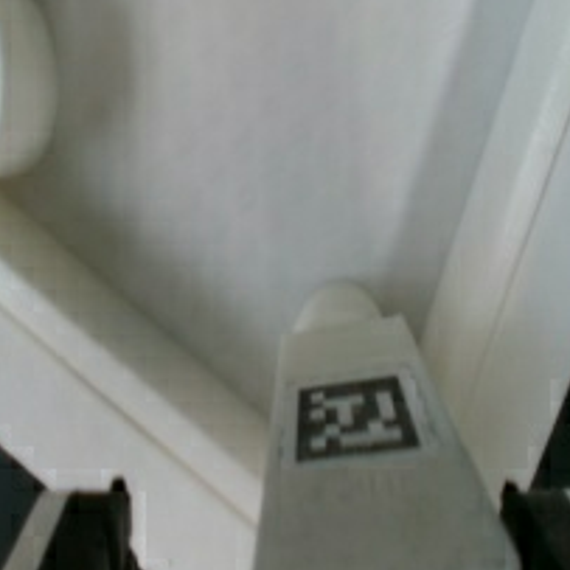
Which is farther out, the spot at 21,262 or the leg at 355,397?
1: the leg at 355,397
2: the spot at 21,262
2
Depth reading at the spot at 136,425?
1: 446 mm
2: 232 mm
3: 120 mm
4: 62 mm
3
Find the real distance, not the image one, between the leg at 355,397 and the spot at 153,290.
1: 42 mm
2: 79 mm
2
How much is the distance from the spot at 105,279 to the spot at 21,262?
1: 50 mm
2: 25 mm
2
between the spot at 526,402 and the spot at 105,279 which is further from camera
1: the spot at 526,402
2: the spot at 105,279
2
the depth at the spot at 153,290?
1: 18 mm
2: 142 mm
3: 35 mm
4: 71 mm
2
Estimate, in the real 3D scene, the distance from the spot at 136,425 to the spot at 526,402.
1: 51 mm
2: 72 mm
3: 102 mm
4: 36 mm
3
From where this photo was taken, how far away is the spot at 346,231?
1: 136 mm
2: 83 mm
1
